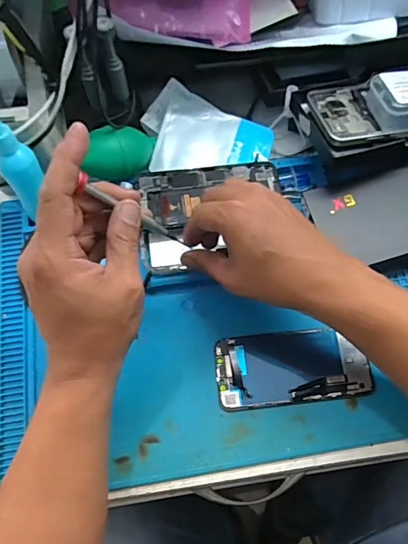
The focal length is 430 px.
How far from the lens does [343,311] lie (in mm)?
319

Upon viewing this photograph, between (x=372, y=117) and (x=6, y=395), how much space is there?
0.452 m

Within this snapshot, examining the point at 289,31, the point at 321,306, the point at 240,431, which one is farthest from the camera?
the point at 289,31

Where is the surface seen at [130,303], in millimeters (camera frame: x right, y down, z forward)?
(-52, 27, 325)

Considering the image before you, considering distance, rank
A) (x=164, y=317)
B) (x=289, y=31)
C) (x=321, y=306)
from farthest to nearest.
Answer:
(x=289, y=31) → (x=164, y=317) → (x=321, y=306)

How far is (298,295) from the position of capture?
0.331 m

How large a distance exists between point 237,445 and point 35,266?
0.721 feet

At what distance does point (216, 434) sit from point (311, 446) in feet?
0.285

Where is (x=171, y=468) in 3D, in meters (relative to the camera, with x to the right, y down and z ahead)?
(-0.029, 0.177, 0.363)

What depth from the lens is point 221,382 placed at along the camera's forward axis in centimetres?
39.6

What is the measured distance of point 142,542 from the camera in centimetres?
49.8

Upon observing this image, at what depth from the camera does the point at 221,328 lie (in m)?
0.419

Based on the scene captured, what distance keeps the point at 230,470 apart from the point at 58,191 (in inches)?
10.18

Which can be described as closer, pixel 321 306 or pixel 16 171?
pixel 321 306

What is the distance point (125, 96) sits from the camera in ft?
1.647

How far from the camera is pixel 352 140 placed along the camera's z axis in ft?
1.465

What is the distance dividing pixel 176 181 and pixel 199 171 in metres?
0.029

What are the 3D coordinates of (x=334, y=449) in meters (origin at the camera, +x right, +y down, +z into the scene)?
(0.119, 0.161, 0.356)

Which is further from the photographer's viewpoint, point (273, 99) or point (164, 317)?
point (273, 99)

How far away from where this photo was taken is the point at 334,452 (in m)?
0.355

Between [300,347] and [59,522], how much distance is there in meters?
0.255

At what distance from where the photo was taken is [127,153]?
0.494 meters

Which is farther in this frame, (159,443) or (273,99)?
(273,99)
